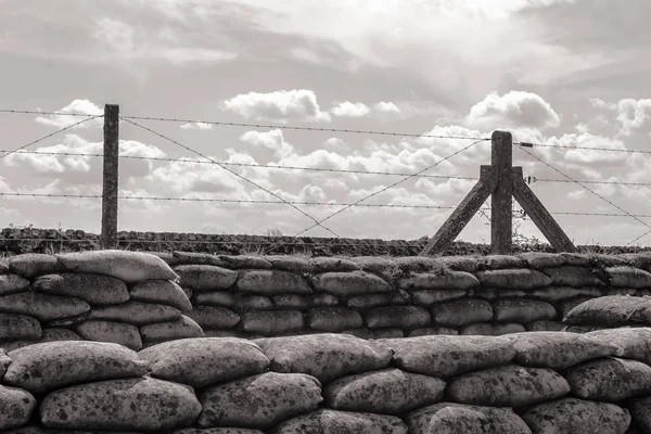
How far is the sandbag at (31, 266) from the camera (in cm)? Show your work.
Opposite edges: (9, 269), (58, 261)
Physical size ~ 32.9 cm
Apparent size = sqrt((58 - 9)**2 + (269 - 261)**2) = 50 px
Focal length ~ 870 px
Depth = focal length * physical size / apparent size = 870 * 32.9 / 50 = 572.5 cm
